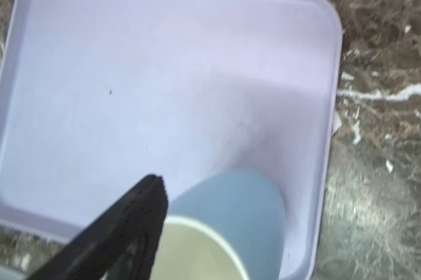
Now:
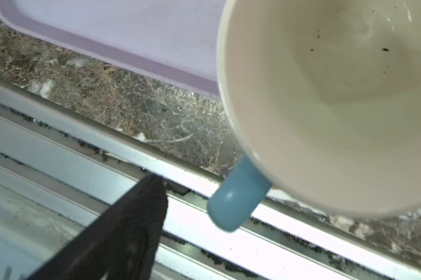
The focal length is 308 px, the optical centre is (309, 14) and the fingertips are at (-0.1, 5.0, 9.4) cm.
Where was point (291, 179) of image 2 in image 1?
out of view
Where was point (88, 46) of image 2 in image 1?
[53, 228]
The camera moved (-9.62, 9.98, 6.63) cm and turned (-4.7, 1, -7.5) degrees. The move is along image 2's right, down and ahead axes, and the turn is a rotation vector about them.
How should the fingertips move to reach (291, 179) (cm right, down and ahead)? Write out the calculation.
Match in image 1: out of view, so can't triangulate
Estimated depth ≈ 8.9 cm
Right of the camera ≈ -0.5 cm
Down from the camera ≈ 4.5 cm
From the fingertips = (right, down, depth) − fingertips = (-0.5, 4.5, 8.9) − (-0.1, 5.0, 9.4) = (-0.4, -0.5, -0.5) cm
Between the fingers? yes
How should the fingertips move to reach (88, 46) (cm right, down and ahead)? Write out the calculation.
Match in image 1: (53, 228)
Lens distortion: small, but non-square pixels can throw off triangulation
Estimated depth ≈ 20.5 cm
Right of the camera = (x − centre x) × depth / focal length = (88 − 309) × 20.5 / 308 = -14.7 cm
Down from the camera = (y − centre y) × depth / focal length = (46 − 14) × 20.5 / 308 = 2.1 cm
From the fingertips = (right, down, depth) − fingertips = (-14.7, 2.1, 20.5) − (-0.1, 5.0, 9.4) = (-14.6, -2.9, 11.1) cm
Between the fingers? no
